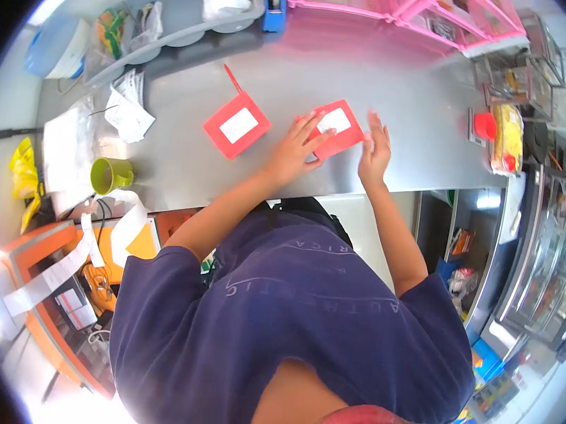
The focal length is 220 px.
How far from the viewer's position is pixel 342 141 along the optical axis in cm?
38.5

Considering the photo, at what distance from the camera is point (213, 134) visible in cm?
37.0

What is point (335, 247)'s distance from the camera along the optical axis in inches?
11.95

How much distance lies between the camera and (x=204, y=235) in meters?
0.34

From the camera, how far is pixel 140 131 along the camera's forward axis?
43.7cm

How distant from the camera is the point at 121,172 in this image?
1.384 feet

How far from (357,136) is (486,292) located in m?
1.18

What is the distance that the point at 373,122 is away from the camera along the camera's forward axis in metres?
0.36

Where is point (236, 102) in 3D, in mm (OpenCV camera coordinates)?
(-88, -200, 356)

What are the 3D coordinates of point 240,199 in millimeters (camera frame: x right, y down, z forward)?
(-76, -22, 381)

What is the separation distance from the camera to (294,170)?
1.274 ft

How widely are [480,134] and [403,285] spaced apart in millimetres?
612

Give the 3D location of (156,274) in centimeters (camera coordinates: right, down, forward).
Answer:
(-16.3, 7.8, 23.6)

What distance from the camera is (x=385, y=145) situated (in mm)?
372
